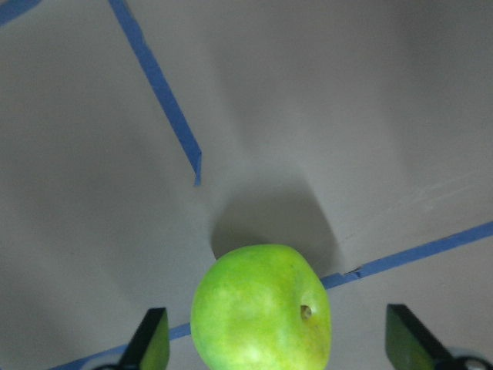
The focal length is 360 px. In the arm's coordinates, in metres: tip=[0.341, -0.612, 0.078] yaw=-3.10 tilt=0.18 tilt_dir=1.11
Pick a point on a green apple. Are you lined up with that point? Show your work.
Green apple: pixel (260, 308)
Spot straight below the gripper: (275, 268)
Gap right in the picture ≈ -0.008 m
Gap up in the picture ≈ -0.016 m
Picture right, in the arm's axes = (cos(yaw), sin(yaw)) = (cos(-3.10), sin(-3.10)) = (-0.999, -0.042)
Picture up, in the arm's axes = (-sin(yaw), cos(yaw)) = (0.042, -0.999)
Move = gap right * picture right + gap up * picture up = -0.008 * (-0.999, -0.042) + (-0.016) * (0.042, -0.999) = (0.007, 0.016) m
New position = tip + move = (0.341, -0.612) + (0.007, 0.016) = (0.348, -0.596) m
Length of the move = sqrt(0.007^2 + 0.016^2) = 0.017 m
Lined up (within 0.02 m)? 0.017 < 0.02, so yes
